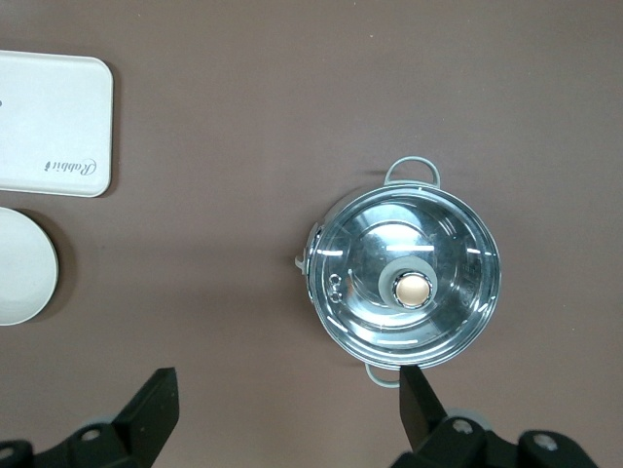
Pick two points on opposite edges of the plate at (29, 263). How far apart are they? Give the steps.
Actual size ≈ 16.9 cm
Edges: (29, 218), (29, 319)
Apparent size = 319 - 218 = 101 px
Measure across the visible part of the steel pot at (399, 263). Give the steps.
Actual size ≈ 23.7 cm
Edges: (326, 328), (480, 220)
Apparent size = √((480 - 326)² + (328 - 220)²) = 188 px
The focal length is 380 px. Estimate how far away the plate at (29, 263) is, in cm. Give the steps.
Distance from the camera = focal length · actual size / apparent size = 380 · 16.9 / 101 = 63.6 cm
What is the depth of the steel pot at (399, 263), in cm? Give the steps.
Distance from the camera = focal length · actual size / apparent size = 380 · 23.7 / 188 = 47.9 cm
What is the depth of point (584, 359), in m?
0.610
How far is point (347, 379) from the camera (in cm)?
63.4
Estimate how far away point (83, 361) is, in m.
0.655
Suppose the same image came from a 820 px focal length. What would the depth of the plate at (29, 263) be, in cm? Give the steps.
Distance from the camera = focal length · actual size / apparent size = 820 · 16.9 / 101 = 137.2 cm
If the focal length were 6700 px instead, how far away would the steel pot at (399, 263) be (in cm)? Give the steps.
Distance from the camera = focal length · actual size / apparent size = 6700 · 23.7 / 188 = 844.6 cm
